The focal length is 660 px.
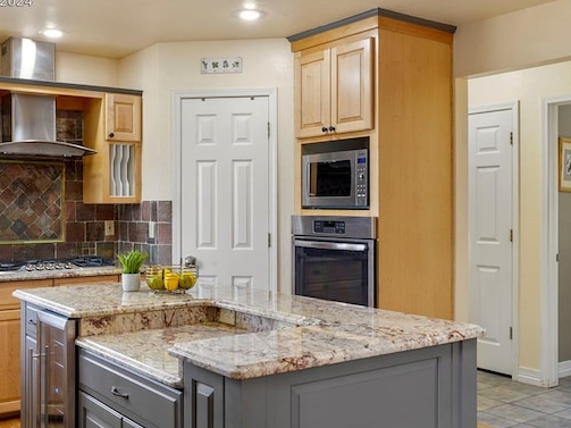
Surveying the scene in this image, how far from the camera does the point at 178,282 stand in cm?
294

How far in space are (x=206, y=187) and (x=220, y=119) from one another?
490mm

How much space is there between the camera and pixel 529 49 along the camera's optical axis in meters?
3.92

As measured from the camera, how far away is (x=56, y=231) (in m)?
4.89

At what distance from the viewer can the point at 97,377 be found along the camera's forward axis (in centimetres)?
238

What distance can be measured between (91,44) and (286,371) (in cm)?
363

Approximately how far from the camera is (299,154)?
177 inches

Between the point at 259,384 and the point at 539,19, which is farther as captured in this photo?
the point at 539,19

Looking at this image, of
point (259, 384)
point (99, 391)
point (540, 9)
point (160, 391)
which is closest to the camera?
point (259, 384)

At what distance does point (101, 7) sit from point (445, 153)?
90.5 inches

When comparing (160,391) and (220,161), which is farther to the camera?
(220,161)

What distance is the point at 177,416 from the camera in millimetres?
1921

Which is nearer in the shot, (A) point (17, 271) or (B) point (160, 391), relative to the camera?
(B) point (160, 391)

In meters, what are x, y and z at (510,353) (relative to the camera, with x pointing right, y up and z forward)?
(1.72, -1.07, 5.17)

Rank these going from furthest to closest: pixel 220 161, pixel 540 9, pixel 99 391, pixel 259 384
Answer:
1. pixel 220 161
2. pixel 540 9
3. pixel 99 391
4. pixel 259 384

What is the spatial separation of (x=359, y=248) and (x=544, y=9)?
1721 mm

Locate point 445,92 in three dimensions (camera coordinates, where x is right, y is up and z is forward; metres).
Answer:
(1.03, 0.78, 4.30)

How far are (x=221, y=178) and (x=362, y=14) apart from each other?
1479 millimetres

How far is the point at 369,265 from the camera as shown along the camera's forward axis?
13.0 feet

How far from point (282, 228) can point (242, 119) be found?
0.81 metres

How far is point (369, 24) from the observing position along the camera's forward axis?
12.9ft

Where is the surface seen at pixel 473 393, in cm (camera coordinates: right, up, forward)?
(62, -59, 220)

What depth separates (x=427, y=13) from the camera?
13.0ft
